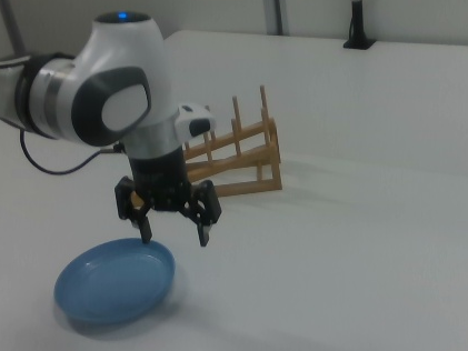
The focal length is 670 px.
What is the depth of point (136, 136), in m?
0.861
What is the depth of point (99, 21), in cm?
81.4
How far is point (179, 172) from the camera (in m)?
0.919
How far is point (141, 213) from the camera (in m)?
0.970
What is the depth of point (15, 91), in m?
0.798
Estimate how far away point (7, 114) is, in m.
0.809
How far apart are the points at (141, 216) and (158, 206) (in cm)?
3.5
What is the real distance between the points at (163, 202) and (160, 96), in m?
0.173
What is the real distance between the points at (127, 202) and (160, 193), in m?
0.062
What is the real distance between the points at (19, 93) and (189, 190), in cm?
26.2
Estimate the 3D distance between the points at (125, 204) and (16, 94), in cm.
24.2
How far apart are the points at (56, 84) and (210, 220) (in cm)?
29.5
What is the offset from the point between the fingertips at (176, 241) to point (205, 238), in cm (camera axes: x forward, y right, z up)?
-2.6, 4.5, 0.7
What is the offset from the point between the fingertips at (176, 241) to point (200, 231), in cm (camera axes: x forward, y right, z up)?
-3.7, 4.0, 1.8
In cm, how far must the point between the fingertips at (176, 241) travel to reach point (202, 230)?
5.8
